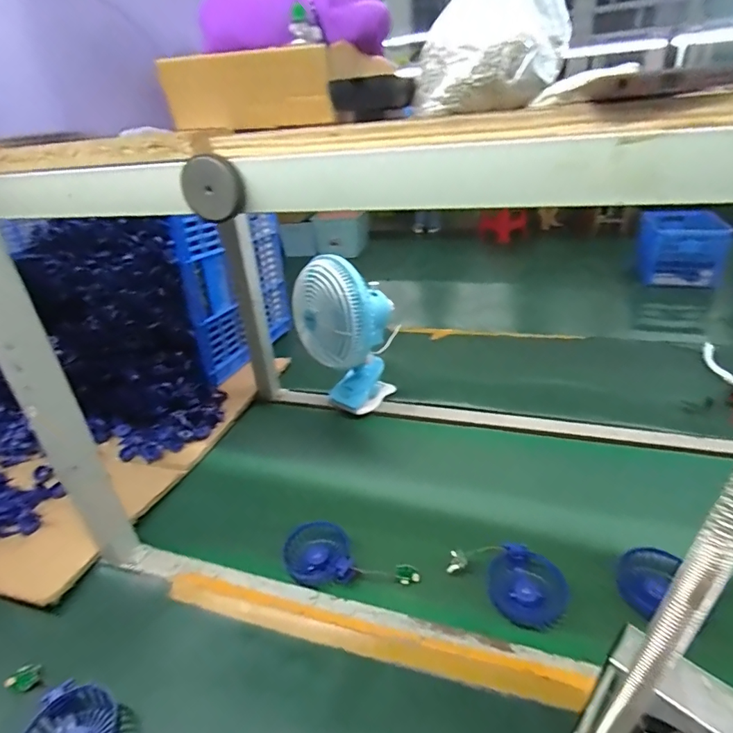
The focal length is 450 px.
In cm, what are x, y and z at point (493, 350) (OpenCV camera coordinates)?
(31.3, -4.0, 111.4)

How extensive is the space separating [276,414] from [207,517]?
287mm

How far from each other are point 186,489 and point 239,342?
43.0 centimetres

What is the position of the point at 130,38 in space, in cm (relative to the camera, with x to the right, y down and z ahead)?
(-25.0, -34.8, 47.7)

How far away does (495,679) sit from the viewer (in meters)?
0.467

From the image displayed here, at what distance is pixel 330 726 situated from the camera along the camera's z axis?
1.466ft

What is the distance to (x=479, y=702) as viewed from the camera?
17.69 inches

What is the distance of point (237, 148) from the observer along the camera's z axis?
33.9 cm

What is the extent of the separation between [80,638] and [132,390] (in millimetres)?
470

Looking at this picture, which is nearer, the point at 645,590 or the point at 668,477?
the point at 645,590

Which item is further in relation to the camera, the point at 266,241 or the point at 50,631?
the point at 266,241

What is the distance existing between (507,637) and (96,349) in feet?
2.956

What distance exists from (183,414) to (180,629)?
422 mm

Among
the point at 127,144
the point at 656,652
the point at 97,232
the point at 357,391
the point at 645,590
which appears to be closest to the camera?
the point at 656,652

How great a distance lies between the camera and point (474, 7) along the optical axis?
0.296m

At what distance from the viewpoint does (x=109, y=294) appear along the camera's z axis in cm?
100.6

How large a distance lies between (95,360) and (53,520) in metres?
0.353

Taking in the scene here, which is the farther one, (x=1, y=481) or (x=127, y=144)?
(x=1, y=481)

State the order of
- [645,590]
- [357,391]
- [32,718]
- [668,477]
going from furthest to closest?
[357,391] > [668,477] > [645,590] > [32,718]

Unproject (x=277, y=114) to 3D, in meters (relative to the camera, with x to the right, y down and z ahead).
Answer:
(-0.081, -0.229, 0.408)

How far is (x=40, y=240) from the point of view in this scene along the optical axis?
1056 millimetres

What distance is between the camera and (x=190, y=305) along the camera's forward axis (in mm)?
945

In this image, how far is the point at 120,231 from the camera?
1087 millimetres
